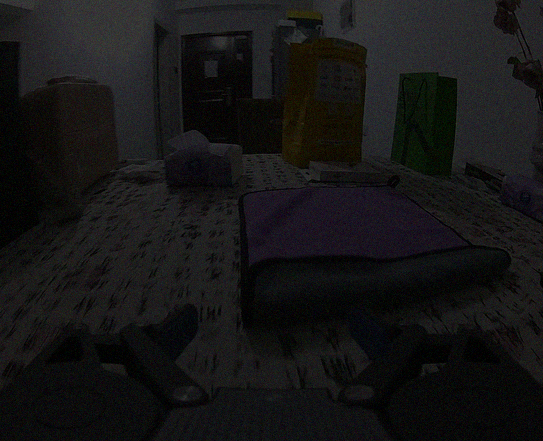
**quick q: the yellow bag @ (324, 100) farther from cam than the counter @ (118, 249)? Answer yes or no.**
yes

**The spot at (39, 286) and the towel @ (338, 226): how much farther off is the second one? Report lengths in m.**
0.129

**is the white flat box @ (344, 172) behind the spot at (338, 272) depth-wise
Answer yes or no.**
yes

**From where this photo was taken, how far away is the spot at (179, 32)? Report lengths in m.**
4.032

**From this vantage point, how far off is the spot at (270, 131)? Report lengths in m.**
1.360

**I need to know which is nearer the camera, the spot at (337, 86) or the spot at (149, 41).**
spot at (337, 86)

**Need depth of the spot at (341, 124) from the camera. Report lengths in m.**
0.642

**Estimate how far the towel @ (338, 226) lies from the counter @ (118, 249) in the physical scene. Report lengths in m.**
0.273

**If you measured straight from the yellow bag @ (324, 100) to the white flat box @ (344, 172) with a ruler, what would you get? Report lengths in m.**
0.178

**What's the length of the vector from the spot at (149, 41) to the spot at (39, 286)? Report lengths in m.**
3.598

